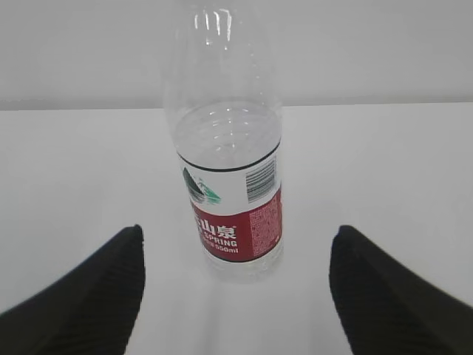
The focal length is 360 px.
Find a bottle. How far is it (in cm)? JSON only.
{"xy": [222, 106], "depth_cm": 17.8}
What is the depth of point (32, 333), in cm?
6.5
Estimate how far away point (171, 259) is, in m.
0.299
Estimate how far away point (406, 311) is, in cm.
7.4
